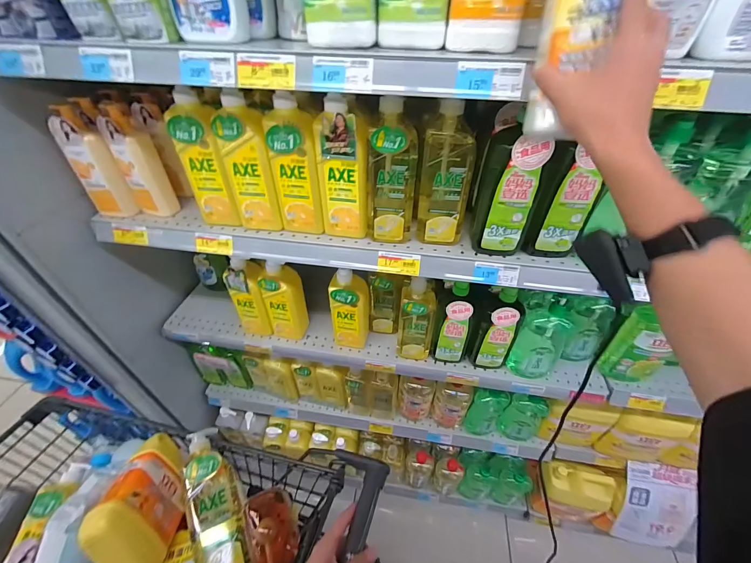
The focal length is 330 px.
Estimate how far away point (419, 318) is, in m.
0.77
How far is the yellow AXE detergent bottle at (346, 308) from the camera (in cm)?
82.6
